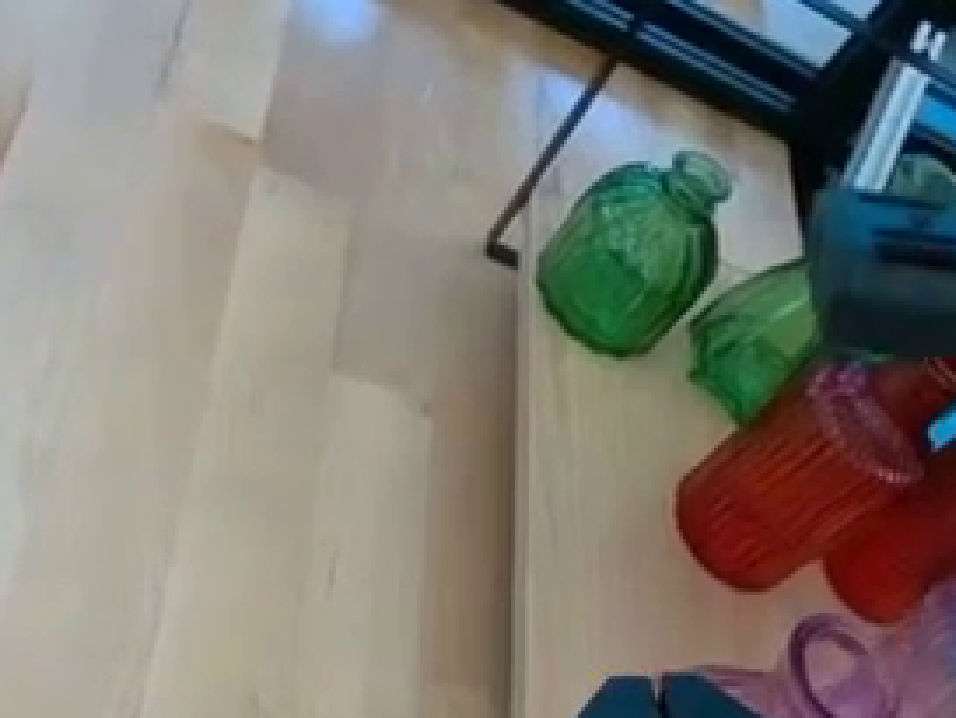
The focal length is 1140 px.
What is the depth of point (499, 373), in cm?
51.8
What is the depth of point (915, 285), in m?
0.24
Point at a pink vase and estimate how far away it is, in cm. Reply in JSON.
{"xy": [824, 691], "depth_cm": 30.3}
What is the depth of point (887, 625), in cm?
49.3
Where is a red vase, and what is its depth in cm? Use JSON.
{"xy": [779, 495], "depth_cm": 43.6}
